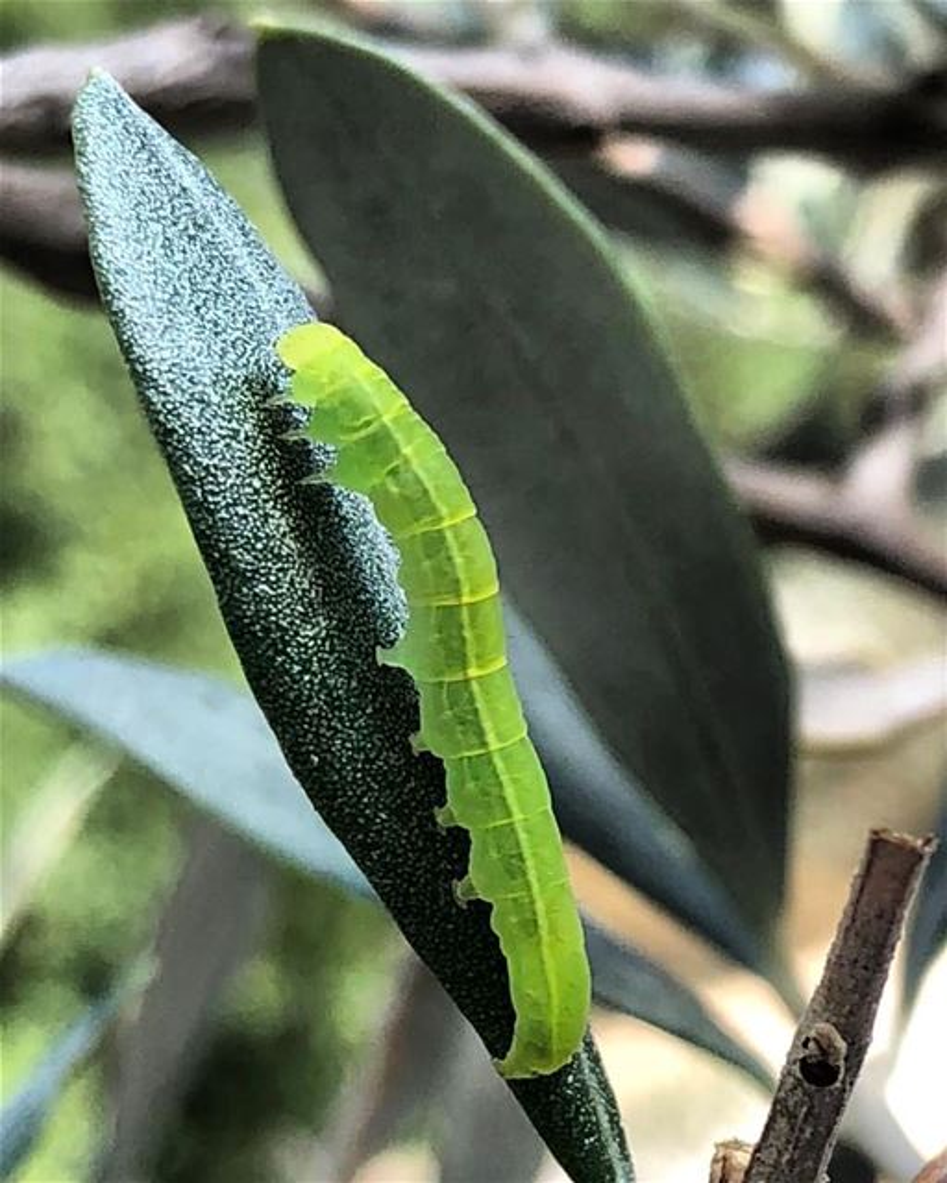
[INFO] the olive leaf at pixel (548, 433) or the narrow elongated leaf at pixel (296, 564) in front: narrow elongated leaf
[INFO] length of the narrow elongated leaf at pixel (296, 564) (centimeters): 4.4
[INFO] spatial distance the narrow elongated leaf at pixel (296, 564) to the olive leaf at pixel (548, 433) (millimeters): 31
